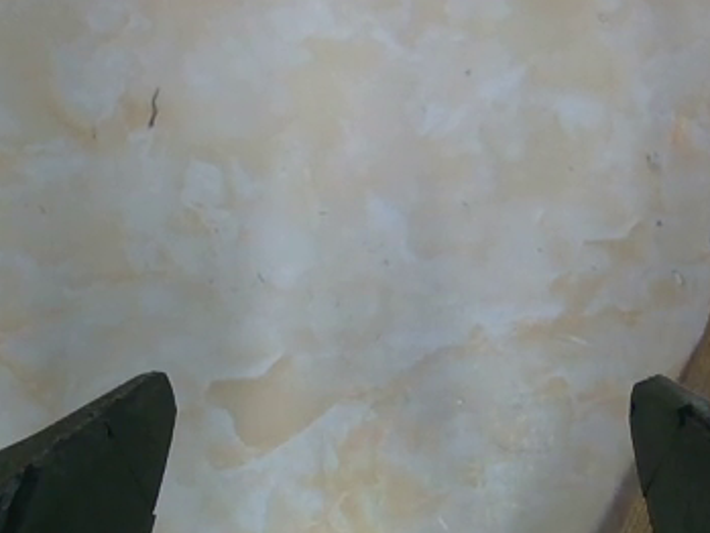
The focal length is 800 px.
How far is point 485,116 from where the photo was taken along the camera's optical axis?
11.94 inches

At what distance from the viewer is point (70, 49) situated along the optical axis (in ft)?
0.920

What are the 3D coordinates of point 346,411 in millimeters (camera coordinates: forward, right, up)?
(278, -3, -51)

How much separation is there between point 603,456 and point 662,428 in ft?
0.581

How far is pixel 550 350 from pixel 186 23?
0.178 meters

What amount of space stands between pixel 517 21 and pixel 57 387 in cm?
21.6

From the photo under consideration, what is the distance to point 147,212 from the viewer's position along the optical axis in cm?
27.7

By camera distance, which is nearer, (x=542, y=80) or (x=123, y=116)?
(x=123, y=116)

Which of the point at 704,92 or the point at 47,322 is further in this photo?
the point at 704,92

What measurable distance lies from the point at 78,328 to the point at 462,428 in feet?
0.450

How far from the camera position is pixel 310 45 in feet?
0.969

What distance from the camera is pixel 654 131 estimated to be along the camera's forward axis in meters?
0.315

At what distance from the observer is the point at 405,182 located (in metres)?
0.294

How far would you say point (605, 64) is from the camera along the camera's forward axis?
0.316 m

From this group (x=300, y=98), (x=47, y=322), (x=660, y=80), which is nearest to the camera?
(x=47, y=322)

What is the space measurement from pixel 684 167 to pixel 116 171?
0.715 feet

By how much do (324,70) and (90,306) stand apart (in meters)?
0.118

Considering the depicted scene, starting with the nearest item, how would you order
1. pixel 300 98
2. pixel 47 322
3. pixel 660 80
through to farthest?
pixel 47 322 → pixel 300 98 → pixel 660 80

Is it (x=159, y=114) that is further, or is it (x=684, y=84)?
(x=684, y=84)

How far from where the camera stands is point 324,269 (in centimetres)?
28.4

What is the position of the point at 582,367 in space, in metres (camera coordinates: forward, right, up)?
(0.296, 0.086, -0.038)

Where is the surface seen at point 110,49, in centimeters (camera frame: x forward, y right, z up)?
(28.3, -8.4, 7.5)

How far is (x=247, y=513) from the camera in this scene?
0.878 feet
